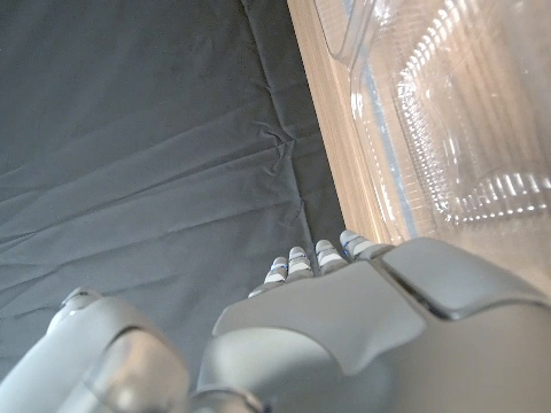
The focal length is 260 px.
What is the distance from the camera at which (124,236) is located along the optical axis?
0.534 m

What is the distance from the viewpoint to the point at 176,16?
586 millimetres

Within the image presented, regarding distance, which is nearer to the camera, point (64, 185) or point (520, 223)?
point (520, 223)

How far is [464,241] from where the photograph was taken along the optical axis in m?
0.177

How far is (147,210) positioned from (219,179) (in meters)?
0.172

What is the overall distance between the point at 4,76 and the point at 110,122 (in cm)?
33.8

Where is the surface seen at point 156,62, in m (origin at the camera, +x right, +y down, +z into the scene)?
(-0.274, -0.304, 0.576)

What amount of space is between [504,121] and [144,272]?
575 mm

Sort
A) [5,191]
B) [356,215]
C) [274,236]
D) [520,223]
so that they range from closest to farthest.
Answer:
[520,223]
[356,215]
[274,236]
[5,191]

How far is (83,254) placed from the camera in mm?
537

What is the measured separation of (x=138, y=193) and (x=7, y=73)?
47.8cm

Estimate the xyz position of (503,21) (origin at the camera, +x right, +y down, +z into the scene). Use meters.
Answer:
(0.100, -0.075, 0.122)

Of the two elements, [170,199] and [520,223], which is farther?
[170,199]

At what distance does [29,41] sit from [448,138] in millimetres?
925

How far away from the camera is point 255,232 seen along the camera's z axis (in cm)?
51.2

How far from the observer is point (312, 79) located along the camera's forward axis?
489 mm

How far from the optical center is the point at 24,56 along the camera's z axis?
61.3cm

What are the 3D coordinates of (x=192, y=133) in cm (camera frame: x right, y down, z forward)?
(-18.3, -14.6, 54.8)

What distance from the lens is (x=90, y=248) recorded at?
1.761ft

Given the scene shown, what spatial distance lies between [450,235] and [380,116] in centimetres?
11.6

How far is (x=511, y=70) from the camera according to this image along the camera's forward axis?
123 mm

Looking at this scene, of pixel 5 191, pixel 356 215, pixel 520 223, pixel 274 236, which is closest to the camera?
pixel 520 223

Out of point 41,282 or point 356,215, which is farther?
point 41,282
